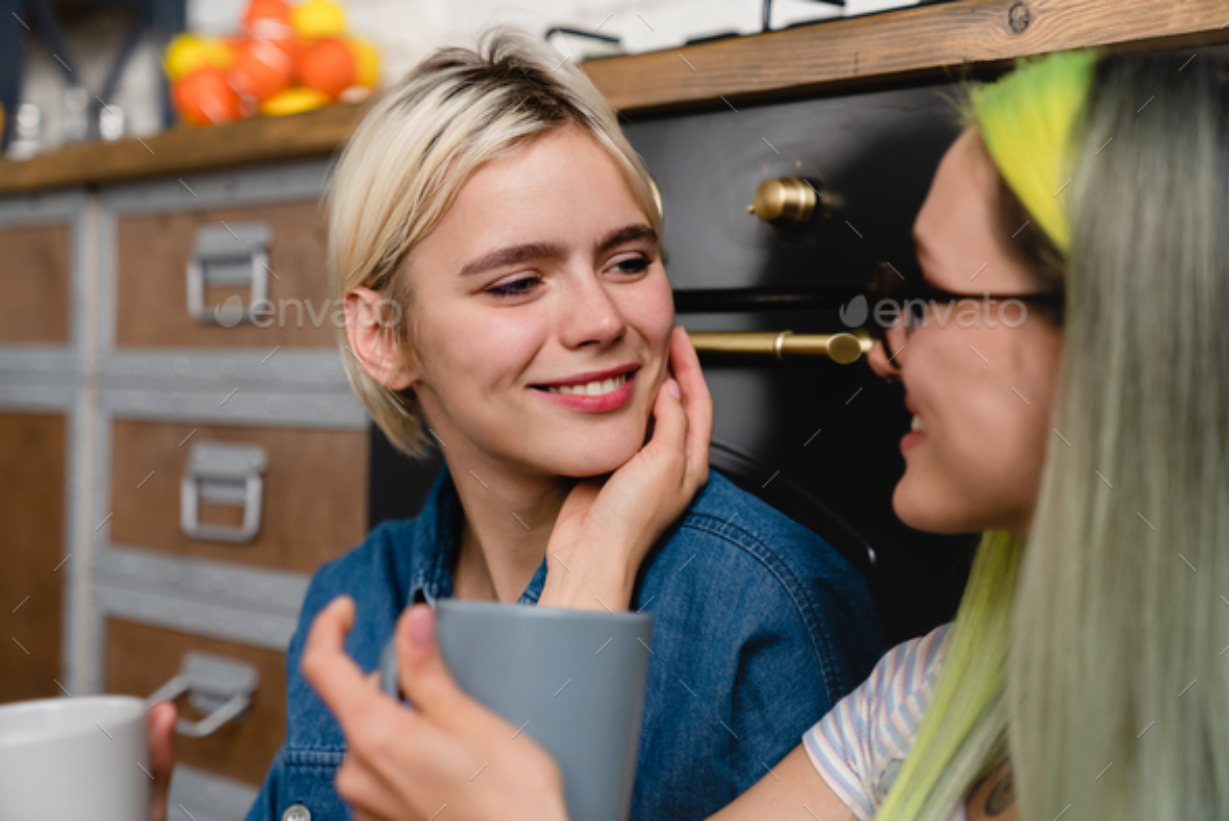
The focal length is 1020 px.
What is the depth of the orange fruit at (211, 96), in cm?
150.2
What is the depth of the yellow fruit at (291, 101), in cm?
148.7
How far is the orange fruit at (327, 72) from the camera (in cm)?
147.9
